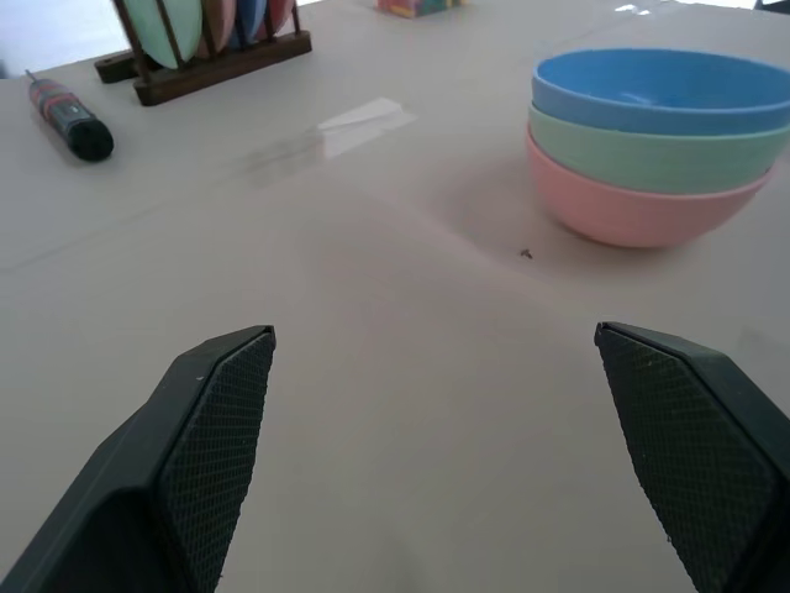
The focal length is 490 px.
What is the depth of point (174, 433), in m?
0.06
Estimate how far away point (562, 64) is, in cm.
28.8
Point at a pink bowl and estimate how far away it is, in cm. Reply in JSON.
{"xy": [625, 213], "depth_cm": 24.5}
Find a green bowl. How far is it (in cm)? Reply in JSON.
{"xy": [649, 155], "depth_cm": 22.1}
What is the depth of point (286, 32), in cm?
59.4
